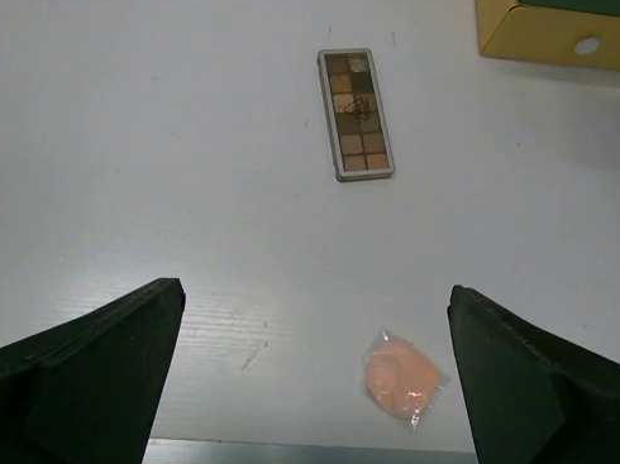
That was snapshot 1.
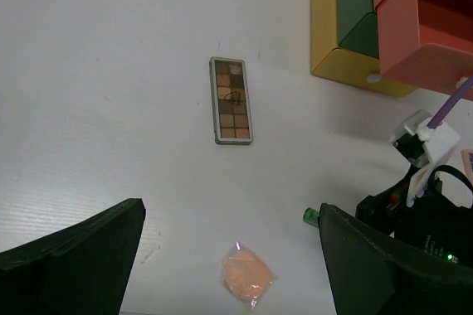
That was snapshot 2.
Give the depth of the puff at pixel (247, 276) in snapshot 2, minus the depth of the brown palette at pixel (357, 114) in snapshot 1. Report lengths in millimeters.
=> -59 mm
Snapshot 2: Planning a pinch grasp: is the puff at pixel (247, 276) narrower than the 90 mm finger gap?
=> yep
